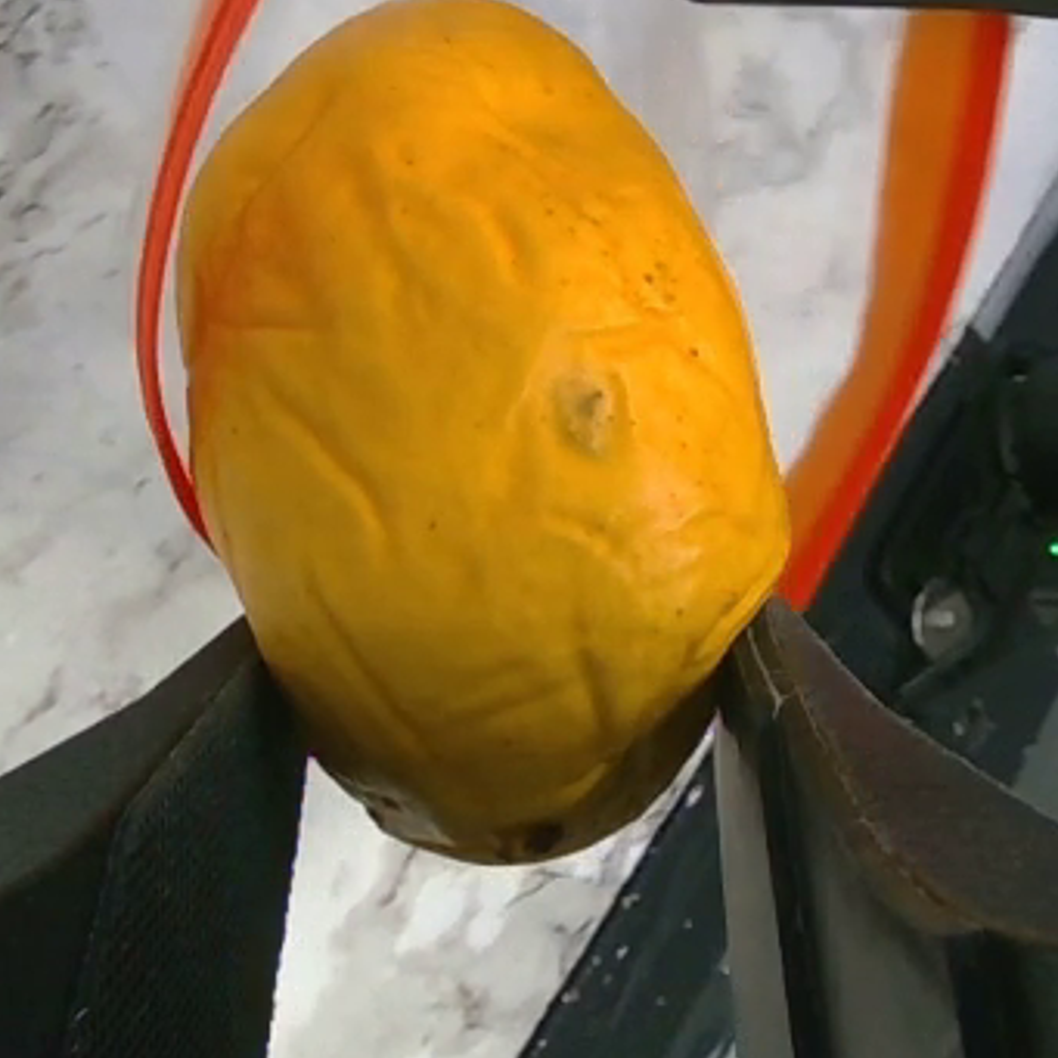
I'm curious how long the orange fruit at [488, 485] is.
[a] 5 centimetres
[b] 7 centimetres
b
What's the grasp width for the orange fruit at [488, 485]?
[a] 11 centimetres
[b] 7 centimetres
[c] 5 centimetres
c
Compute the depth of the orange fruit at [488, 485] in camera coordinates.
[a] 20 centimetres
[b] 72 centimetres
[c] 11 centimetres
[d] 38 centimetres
c
